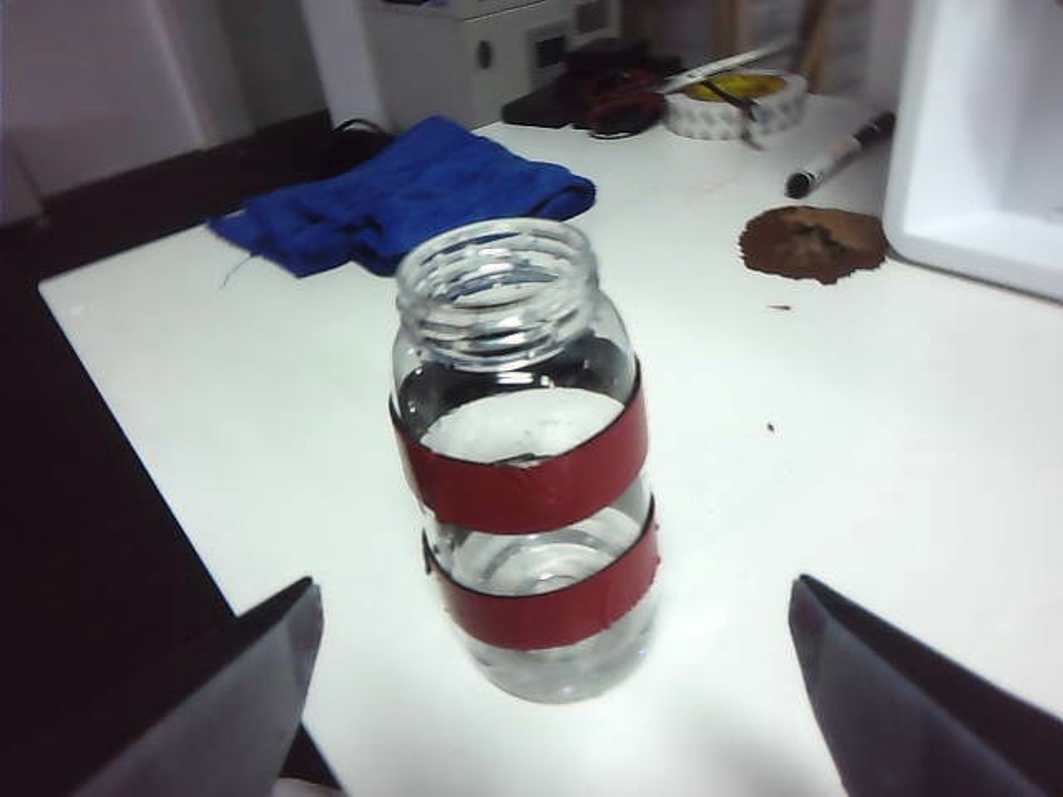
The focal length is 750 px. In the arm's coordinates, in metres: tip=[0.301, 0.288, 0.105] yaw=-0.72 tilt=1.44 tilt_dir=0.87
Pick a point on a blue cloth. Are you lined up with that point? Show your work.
Blue cloth: pixel (407, 206)
Where the gripper would land, going straight down: below the image
Gap right in the image ~ -0.091 m
Gap up in the image ~ 0.375 m
Image right, in the arm's axes = (cos(yaw), sin(yaw)) = (cos(-0.72), sin(-0.72)) = (0.752, -0.659)
Image up, in the arm's axes = (-sin(yaw), cos(yaw)) = (0.659, 0.752)
Move = gap right * image right + gap up * image up = -0.091 * (0.752, -0.659) + 0.375 * (0.659, 0.752) = (0.179, 0.342) m
New position = tip + move = (0.301, 0.288) + (0.179, 0.342) = (0.480, 0.630) m
Distance to move = sqrt(0.179**2 + 0.342**2) = 0.386 m
Lined up (within 0.02 m)? 0.386 >= 0.02, so no
